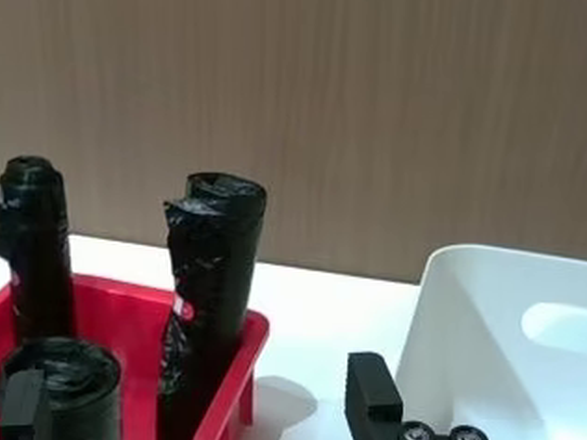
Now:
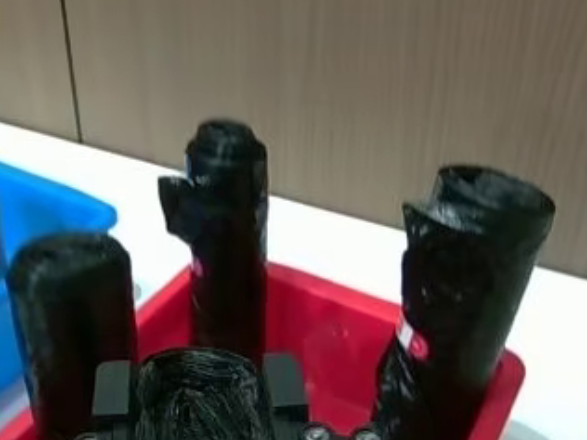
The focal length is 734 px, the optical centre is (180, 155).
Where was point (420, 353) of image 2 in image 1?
[189, 316]
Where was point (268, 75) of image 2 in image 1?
[69, 130]
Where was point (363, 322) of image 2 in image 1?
[151, 308]
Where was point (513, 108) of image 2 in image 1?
[261, 141]
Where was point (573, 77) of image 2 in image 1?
[299, 113]
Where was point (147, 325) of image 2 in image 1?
out of view
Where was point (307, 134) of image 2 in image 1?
[106, 178]
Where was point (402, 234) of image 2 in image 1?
hidden
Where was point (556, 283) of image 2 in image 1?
[309, 277]
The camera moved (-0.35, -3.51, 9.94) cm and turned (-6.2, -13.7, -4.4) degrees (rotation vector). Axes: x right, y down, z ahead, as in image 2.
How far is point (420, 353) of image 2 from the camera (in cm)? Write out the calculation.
In image 1: (189, 316)
Lens distortion: small
Corrected for the turn = (189, 316) rotated by (6.2, 13.7, 4.4) degrees = (357, 245)
Shift in y = 245 - 353 = -108 px
Pixels from centre = 245 - 155 = 90 px
Depth = (focal length * move down - pixels from centre * move ahead) / shift = (734 * (-3.51) - 90 * 9.94) / (-108) = (-2576.34 - 894.6) / (-108) = -3470.94 / (-108) = 32.1 cm
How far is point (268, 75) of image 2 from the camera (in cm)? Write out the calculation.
In image 1: (69, 130)
Lens distortion: small
Corrected for the turn = (69, 130) rotated by (6.2, 13.7, 4.4) degrees = (251, 48)
Shift in y = 48 - 75 = -27 px
Pixels from centre = 48 - 155 = -107 px
Depth = (focal length * move down - pixels from centre * move ahead) / shift = (734 * (-3.51) - (-107) * 9.94) / (-27) = (-2576.34 - (-1063.58)) / (-27) = -1512.76 / (-27) = 56.0 cm
